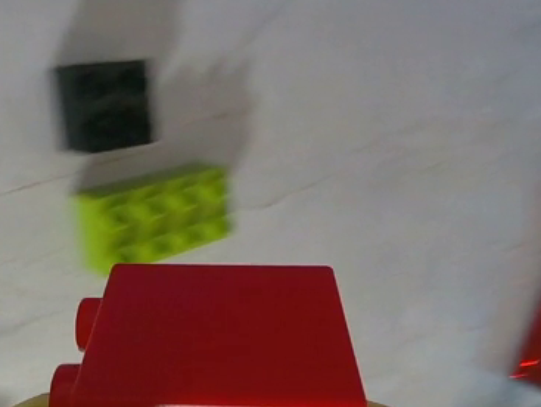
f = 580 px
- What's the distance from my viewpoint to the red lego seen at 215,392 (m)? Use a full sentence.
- The red lego seen at 215,392 lies at roughly 0.074 metres from the camera.
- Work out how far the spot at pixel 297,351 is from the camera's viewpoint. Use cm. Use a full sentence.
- In camera coordinates, the spot at pixel 297,351 has a depth of 8.3 centimetres.
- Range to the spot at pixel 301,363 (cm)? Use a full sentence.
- The spot at pixel 301,363 is at a depth of 8.1 centimetres.
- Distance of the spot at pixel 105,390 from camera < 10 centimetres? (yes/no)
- Yes.
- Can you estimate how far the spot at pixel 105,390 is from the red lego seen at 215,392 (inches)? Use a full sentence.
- The 3D distance between the red lego seen at 215,392 and the spot at pixel 105,390 comes to 0.6 inches.
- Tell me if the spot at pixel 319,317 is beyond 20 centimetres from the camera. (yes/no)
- No.
